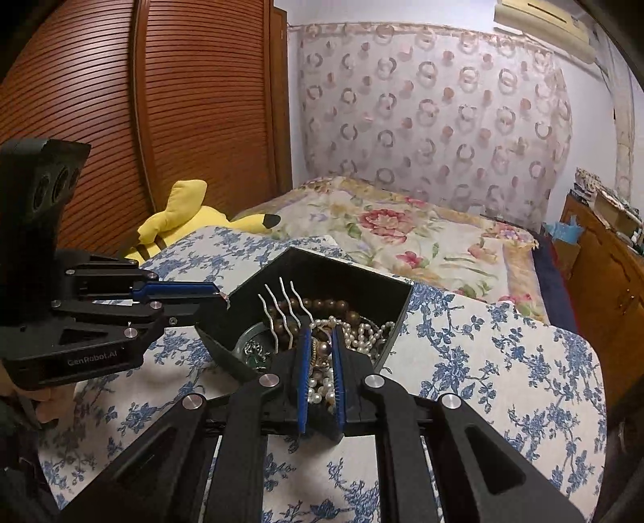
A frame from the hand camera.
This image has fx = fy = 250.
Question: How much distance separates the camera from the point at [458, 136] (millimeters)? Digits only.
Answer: 1456

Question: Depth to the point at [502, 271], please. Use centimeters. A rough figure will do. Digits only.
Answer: 75

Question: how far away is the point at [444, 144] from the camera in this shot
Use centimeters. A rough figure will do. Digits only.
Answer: 155

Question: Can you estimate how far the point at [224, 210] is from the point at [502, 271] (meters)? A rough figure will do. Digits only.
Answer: 1.21

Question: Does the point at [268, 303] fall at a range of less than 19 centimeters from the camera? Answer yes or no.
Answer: No

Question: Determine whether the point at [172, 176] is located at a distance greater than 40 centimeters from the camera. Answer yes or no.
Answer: Yes

